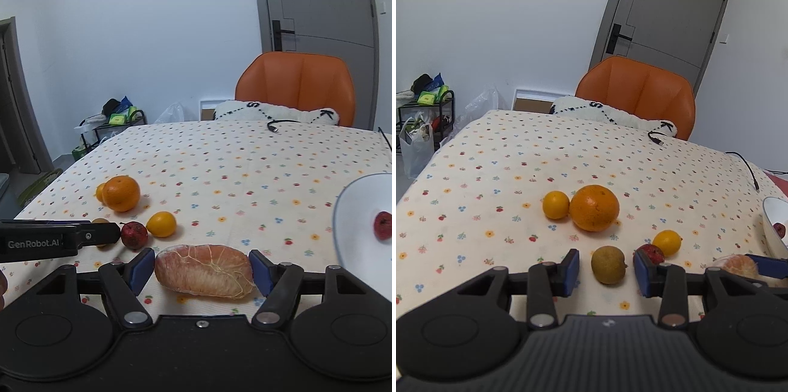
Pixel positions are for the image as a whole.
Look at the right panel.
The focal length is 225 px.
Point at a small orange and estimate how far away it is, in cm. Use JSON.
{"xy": [667, 242], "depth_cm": 19.0}
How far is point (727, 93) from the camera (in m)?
1.272
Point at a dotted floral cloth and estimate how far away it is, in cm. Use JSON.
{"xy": [505, 181], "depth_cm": 22.5}
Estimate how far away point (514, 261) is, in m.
0.155
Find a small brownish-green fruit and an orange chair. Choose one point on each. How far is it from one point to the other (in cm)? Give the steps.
Small brownish-green fruit: pixel (608, 264), depth: about 15.3 cm
Orange chair: pixel (641, 90), depth: about 84.6 cm
Difference across the image: about 52.0 cm
Depth difference = 84.6 - 15.3 = 69.3 cm
Straight-line distance = sqrt(difference across the image^2 + depth difference^2) = sqrt(52.0^2 + 69.3^2) = 86.6 cm
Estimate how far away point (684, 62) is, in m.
1.446
